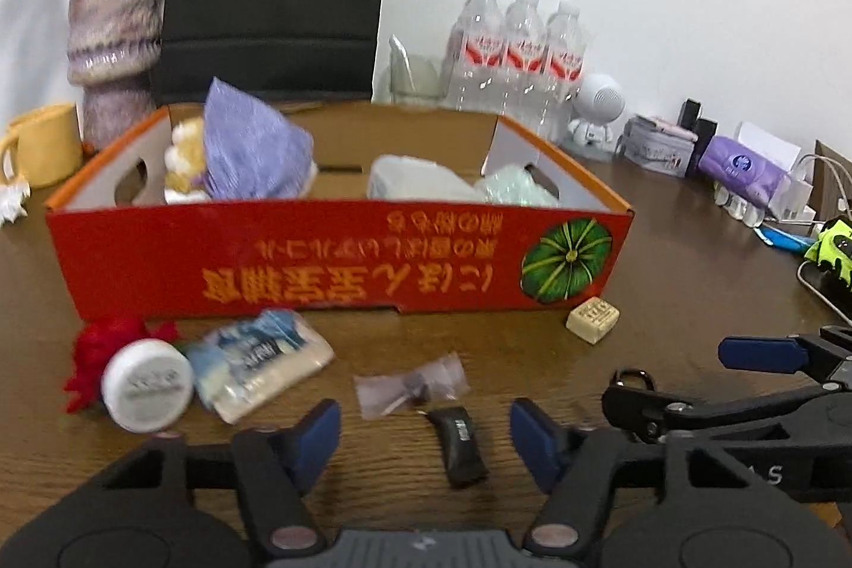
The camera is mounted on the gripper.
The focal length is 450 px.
**Question:** Pick the nearer of the red flower and the blue-white packet.
**Answer:** The red flower

**Question:** Need the closer of the red cardboard box and the purple pouch to the camera.
**Answer:** The red cardboard box

**Question:** Tell me the width of the black clip in the real world.
**Answer:** ~0.016 m

**Question:** How far from the camera would you say the beige eraser is?
**Answer:** ~0.252 m

